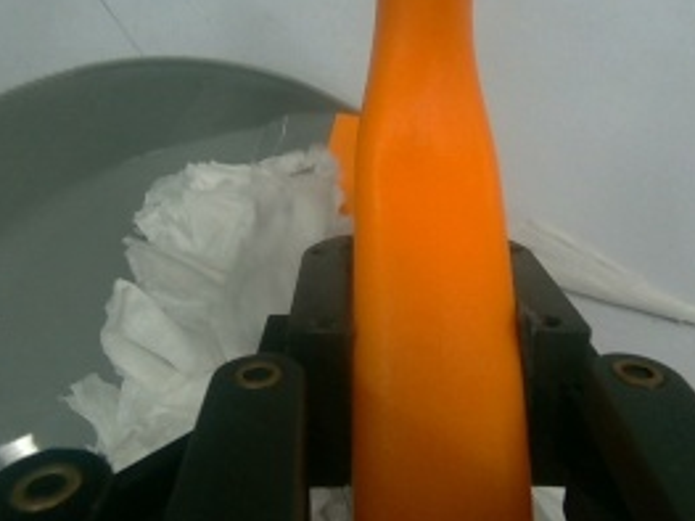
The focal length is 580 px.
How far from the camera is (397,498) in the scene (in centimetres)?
7.1

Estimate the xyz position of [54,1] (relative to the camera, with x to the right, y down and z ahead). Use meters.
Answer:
(-0.134, -0.119, 0.262)

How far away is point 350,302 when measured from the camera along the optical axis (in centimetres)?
8.7

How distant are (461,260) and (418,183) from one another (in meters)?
0.01

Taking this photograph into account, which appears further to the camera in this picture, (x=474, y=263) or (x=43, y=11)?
(x=43, y=11)

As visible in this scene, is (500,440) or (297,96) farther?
(297,96)

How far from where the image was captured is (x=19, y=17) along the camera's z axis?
0.26 metres

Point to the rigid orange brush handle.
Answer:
(432,199)

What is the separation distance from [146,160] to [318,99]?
66 mm

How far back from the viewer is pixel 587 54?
185 mm

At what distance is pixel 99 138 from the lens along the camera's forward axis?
0.672 ft

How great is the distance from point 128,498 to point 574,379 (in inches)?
2.25

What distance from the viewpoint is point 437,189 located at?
0.09 meters

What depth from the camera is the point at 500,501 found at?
7.1 cm

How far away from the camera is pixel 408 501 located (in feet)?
0.23

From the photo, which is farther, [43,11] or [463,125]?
[43,11]

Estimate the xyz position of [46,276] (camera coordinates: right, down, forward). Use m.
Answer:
(-0.103, 0.005, 0.198)

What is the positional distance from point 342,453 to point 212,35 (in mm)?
198
